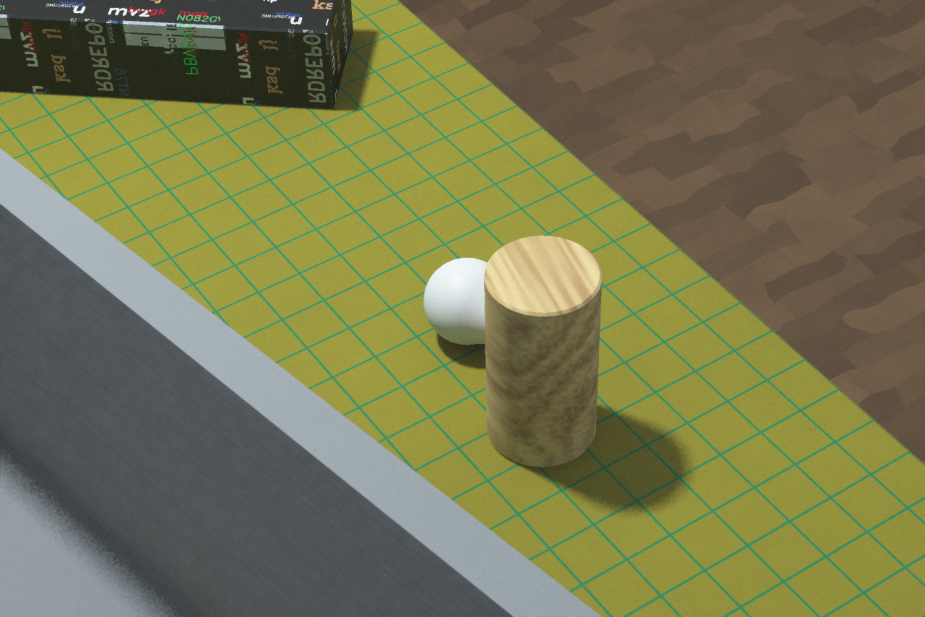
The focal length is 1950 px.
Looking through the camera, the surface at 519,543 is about 22.4 in away.
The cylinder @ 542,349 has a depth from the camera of 21.9 in.
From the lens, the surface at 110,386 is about 20.0 in away.
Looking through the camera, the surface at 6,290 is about 20.9 in away.
